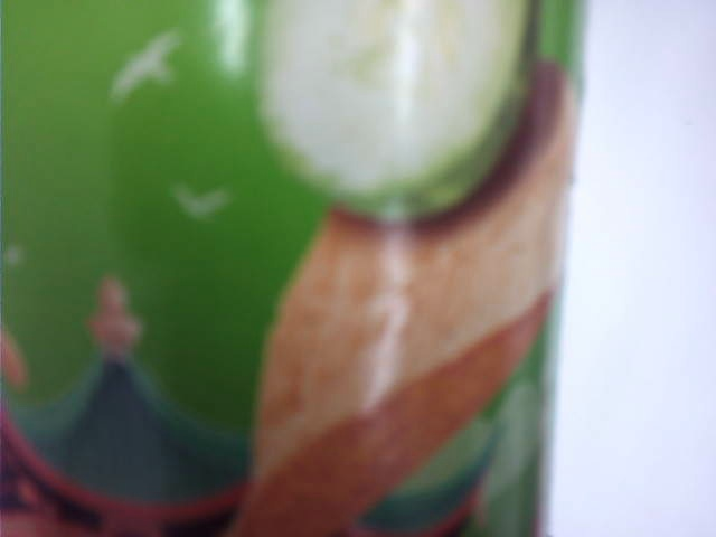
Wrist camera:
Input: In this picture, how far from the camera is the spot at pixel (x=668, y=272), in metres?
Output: Its depth is about 0.243 m.
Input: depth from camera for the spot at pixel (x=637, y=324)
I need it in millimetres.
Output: Close to 245 mm.
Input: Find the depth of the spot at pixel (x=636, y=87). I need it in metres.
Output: About 0.246 m.
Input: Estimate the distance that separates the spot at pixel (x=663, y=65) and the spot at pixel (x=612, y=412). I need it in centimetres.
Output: That's roughly 16.8 cm.
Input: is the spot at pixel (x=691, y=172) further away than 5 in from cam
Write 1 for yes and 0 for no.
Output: 1
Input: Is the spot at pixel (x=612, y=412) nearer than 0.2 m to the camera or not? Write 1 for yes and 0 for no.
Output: 0
